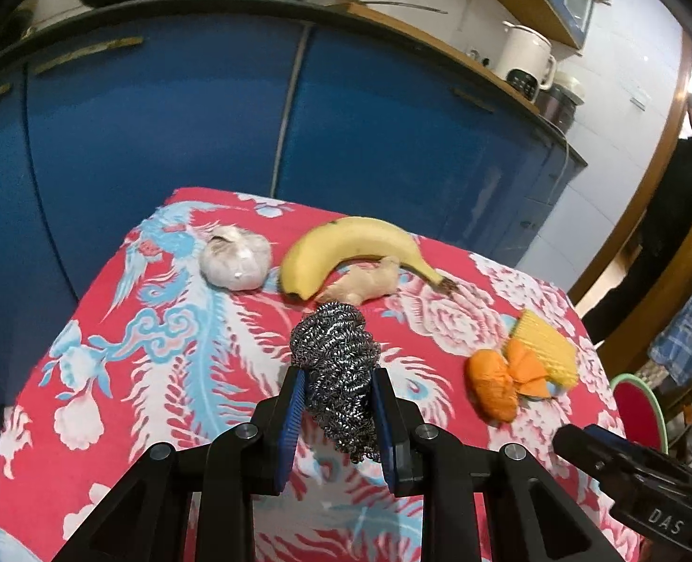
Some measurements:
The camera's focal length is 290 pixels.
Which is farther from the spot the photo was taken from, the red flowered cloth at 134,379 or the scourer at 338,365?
The red flowered cloth, by depth.
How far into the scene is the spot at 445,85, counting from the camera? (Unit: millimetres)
About 421 mm from the camera.
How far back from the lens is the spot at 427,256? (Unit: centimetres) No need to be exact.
Estimated at 31 cm.
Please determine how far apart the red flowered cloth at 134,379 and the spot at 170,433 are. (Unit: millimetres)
Roughly 42 mm in a straight line.
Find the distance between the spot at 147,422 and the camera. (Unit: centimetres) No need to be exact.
It's 12 cm away.
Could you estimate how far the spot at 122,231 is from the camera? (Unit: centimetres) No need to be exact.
I'd say 34 cm.
